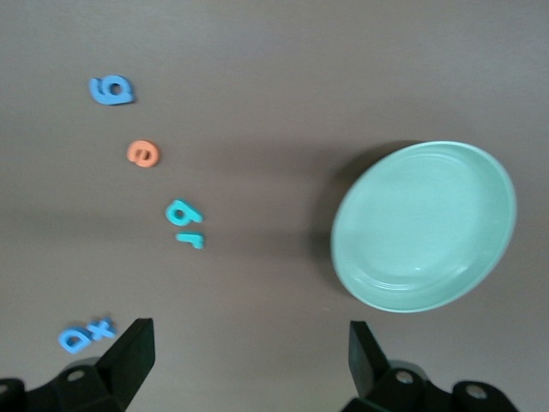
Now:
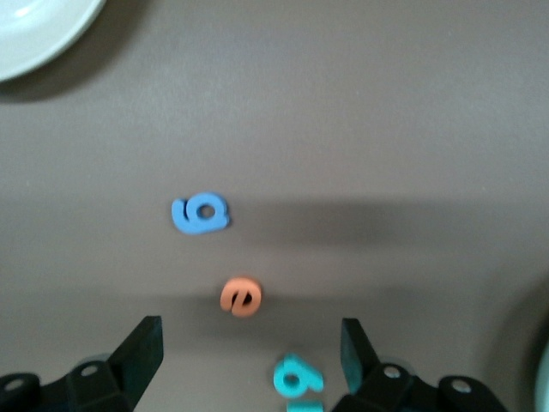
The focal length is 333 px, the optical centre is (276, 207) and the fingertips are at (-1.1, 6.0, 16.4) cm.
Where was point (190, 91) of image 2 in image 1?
out of view
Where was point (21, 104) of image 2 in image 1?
out of view
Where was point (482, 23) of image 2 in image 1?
out of view
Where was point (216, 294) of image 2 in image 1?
[123, 150]
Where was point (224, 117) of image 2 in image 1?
[128, 17]
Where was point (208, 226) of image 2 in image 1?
[116, 99]
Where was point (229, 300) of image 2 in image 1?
[133, 155]
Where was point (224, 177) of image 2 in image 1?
[129, 65]
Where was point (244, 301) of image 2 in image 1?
[145, 157]
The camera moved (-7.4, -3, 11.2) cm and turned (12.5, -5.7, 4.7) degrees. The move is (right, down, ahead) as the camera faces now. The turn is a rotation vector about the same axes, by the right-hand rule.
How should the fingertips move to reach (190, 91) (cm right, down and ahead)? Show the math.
Match in image 1: out of view, so can't triangulate
Depth ≈ 20.5 cm
Right of the camera = (x − centre x) × depth / focal length = (190 − 276) × 20.5 / 333 = -5.3 cm
Down from the camera = (y − centre y) × depth / focal length = (91 − 207) × 20.5 / 333 = -7.1 cm
Offset = (right, down, depth) − fingertips = (-5.3, -7.1, 20.5) − (-1.1, 6.0, 16.4) = (-4.2, -13.1, 4.1) cm
Is that point where the fingertips would close? no
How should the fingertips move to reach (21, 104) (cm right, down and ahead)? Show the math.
Match in image 1: out of view, so can't triangulate
Depth ≈ 20.5 cm
Right of the camera ≈ -15.9 cm
Down from the camera ≈ -6.4 cm
Offset = (right, down, depth) − fingertips = (-15.9, -6.4, 20.5) − (-1.1, 6.0, 16.4) = (-14.8, -12.4, 4.1) cm
Is that point where the fingertips would close? no
